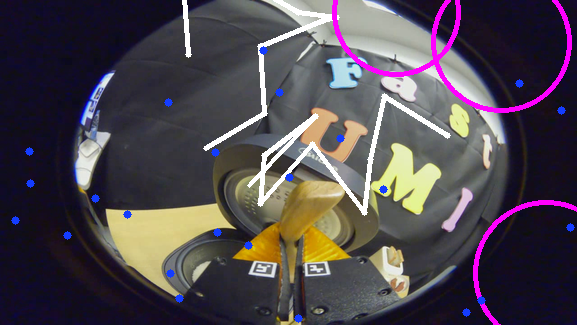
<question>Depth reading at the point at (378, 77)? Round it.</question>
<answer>About 59 cm from the camera.</answer>
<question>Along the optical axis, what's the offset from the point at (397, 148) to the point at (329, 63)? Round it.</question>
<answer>10 cm.</answer>
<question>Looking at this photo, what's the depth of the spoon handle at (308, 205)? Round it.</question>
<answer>8 cm, roughly.</answer>
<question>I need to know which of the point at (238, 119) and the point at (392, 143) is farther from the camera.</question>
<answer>The farther one is the point at (238, 119).</answer>
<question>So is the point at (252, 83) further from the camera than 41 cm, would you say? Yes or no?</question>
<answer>yes</answer>
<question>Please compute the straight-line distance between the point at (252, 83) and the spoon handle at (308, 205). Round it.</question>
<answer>83 cm or so.</answer>
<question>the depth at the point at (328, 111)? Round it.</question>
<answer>I'd say 70 cm.</answer>
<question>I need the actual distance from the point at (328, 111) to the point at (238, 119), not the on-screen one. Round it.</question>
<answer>Just about 48 cm.</answer>
